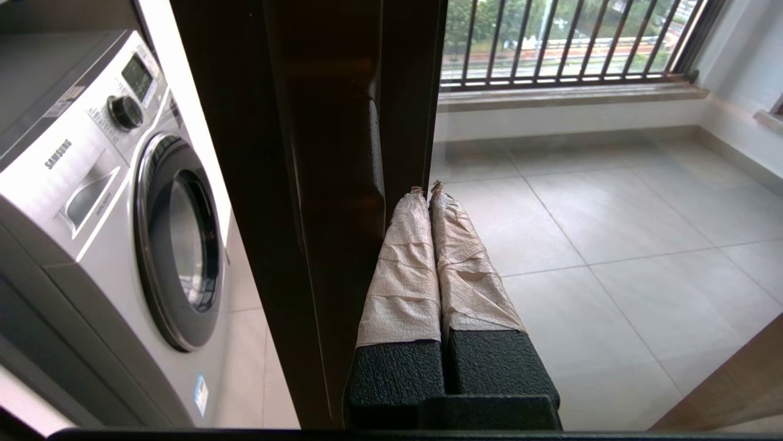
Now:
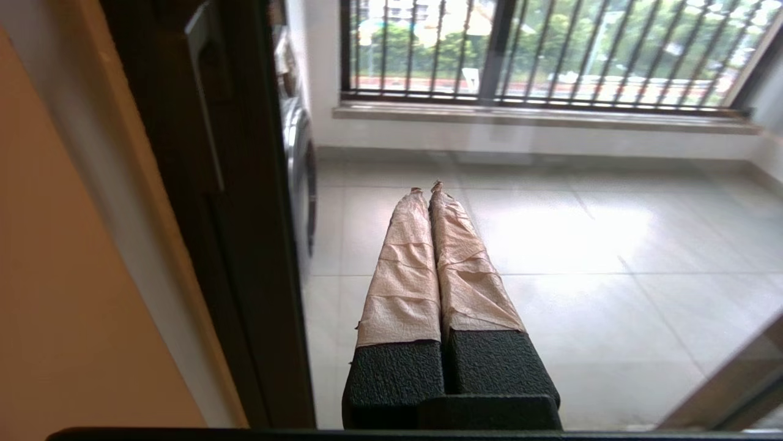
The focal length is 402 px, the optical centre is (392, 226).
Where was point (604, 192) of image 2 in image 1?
[555, 175]
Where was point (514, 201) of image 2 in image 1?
[460, 195]
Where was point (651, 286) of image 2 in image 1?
[607, 277]
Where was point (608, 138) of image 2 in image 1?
[556, 115]
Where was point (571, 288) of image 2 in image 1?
[523, 290]
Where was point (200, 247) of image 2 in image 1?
out of view
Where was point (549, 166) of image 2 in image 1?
[496, 151]
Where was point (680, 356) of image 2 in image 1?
[641, 352]
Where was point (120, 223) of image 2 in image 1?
out of view
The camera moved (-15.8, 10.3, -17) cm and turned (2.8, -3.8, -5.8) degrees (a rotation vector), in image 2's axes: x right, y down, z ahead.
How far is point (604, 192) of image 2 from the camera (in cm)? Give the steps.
Match in image 1: (555, 175)
Lens distortion: small
With the camera's turn undone = (555, 175) rotated by (-2.8, 3.8, 5.8) degrees = (590, 212)
Shift in y = 212 - 192 = 20 px
Pixels from centre = 212 - 226 = -14 px
Depth = (focal length × move down - pixels from centre × move ahead) / shift = (402 × 10.3 - (-14) × (-17)) / 20 = (4140.6 - 238) / 20 = 3902.6 / 20 = 195.1 cm
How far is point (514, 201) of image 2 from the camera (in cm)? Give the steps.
Match in image 1: (460, 195)
Lens distortion: small
With the camera's turn undone = (460, 195) rotated by (-2.8, 3.8, 5.8) degrees = (489, 223)
Shift in x = 489 - 514 = -25 px
Pixels from centre = 489 - 392 = 97 px
Depth = (focal length × move right - pixels from centre × move ahead) / shift = (402 × (-15.8) - 97 × (-17)) / (-25) = (-6351.6 - (-1649)) / (-25) = -4702.6 / (-25) = 188.1 cm
